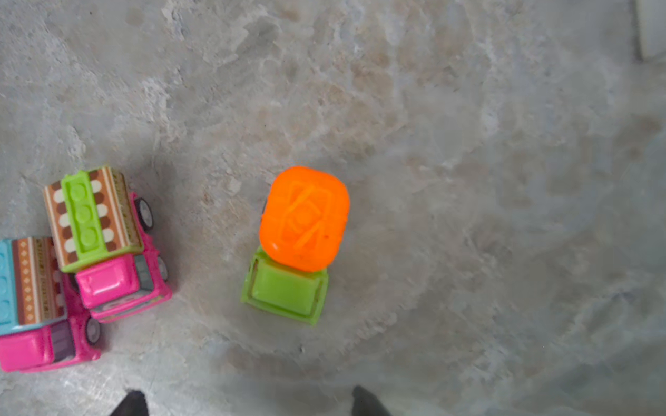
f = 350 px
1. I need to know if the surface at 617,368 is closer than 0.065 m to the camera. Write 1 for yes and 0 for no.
0
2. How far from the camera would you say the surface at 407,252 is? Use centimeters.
The z-distance from the camera to the surface at 407,252 is 14.7 cm.
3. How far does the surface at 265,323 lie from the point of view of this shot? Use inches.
The distance between the lens and the surface at 265,323 is 5.4 in.
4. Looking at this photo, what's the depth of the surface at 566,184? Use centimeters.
From the viewpoint of this photo, the surface at 566,184 is 15.6 cm away.
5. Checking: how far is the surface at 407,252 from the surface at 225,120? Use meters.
The distance of the surface at 407,252 from the surface at 225,120 is about 0.089 m.
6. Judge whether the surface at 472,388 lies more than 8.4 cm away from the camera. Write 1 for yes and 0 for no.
1
